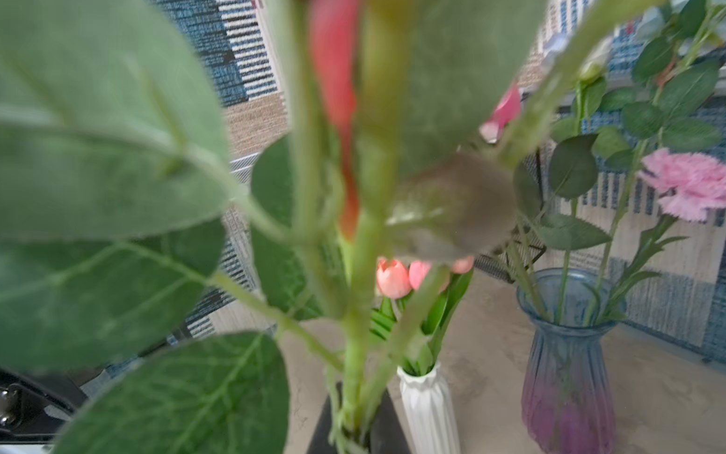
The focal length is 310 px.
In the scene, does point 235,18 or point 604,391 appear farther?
point 235,18

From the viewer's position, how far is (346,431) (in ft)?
0.260

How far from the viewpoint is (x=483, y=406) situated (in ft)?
1.658

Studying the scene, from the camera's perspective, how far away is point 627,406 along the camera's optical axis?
457 millimetres

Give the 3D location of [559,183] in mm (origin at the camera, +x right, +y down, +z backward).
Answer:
(174, -36, -281)

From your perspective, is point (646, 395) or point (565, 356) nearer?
point (565, 356)

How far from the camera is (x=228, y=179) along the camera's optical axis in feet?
0.195

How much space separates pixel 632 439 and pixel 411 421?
0.974 feet

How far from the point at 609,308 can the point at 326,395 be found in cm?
47.3

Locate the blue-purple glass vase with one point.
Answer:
(567, 383)

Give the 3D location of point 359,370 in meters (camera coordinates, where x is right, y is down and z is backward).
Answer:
(-0.001, 0.033, -0.079)

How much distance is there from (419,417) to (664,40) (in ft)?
1.471

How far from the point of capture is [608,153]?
14.16 inches

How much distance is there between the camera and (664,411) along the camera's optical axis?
1.448ft

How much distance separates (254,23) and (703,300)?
36.20 inches

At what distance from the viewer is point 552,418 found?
1.347ft

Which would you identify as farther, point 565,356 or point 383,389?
point 565,356

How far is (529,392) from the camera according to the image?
426 millimetres
